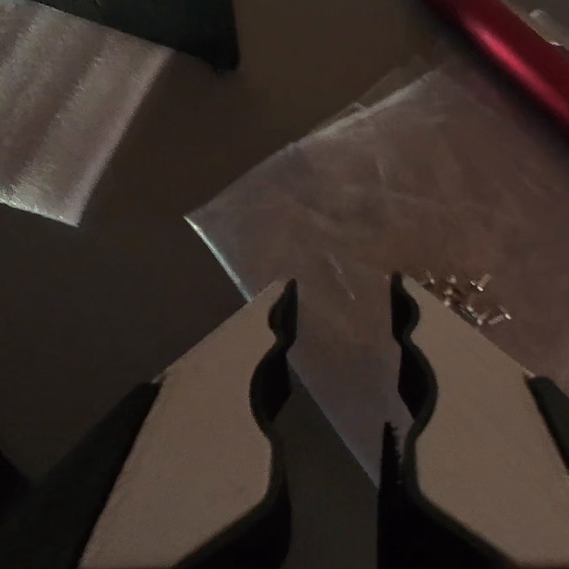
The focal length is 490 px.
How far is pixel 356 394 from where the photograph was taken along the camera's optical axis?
159 millimetres

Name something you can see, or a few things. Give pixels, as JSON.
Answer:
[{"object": "flat clear bag", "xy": [525, 201]}]

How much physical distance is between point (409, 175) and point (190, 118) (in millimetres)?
92

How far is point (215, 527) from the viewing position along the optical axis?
0.218ft

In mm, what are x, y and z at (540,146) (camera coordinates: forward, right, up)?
(179, 98, 52)

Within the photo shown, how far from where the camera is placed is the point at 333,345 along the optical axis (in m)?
0.167

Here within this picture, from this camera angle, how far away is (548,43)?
17.4 cm

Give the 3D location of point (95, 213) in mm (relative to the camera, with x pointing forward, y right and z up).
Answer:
(204, -70, 26)

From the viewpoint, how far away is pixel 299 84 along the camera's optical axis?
209 millimetres

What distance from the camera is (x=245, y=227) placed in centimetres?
18.9

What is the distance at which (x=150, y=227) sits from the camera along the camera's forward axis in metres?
0.198

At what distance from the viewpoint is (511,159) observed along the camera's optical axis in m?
0.179
